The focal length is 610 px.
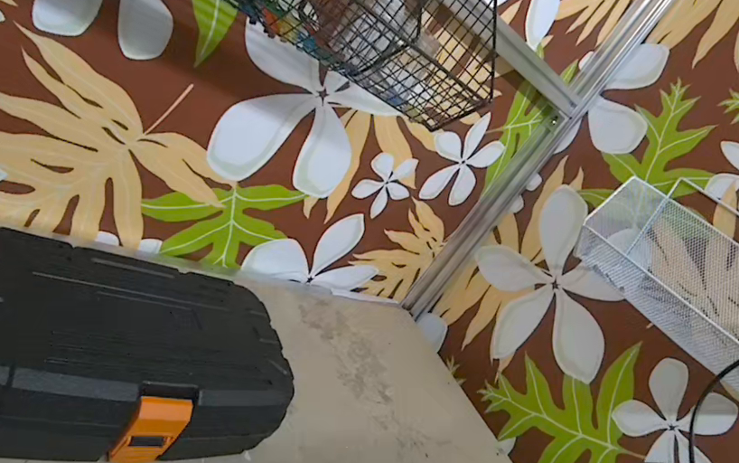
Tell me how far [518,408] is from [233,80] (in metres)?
0.56

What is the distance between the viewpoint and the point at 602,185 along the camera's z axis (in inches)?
32.45

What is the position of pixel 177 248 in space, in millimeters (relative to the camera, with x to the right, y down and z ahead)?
(-205, 17, 681)

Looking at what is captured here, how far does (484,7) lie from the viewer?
0.63 meters

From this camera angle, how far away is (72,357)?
37.7 cm

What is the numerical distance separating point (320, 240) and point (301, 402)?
0.24 metres

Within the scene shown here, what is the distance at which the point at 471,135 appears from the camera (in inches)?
32.17

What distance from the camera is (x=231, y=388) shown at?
1.449 ft

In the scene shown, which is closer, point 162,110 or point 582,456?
point 162,110

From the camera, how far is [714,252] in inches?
27.65

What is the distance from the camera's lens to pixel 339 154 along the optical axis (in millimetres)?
719

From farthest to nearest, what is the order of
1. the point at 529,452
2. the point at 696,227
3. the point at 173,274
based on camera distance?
the point at 529,452 > the point at 696,227 > the point at 173,274

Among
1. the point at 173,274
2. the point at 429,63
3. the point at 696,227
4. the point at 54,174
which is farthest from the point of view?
the point at 696,227

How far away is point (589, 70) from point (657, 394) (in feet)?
1.39

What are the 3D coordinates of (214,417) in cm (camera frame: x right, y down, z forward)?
(-10.5, 12.0, 43.2)

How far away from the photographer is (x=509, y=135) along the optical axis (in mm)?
860

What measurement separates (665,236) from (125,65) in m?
0.64

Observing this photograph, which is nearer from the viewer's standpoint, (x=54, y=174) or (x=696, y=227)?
(x=54, y=174)

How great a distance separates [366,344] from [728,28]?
59.9 centimetres

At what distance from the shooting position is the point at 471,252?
942mm

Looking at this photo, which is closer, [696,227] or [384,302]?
[696,227]

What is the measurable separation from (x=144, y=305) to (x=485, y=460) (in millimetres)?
454

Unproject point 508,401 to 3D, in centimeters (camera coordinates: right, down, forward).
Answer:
(20.2, 22.7, 85.8)
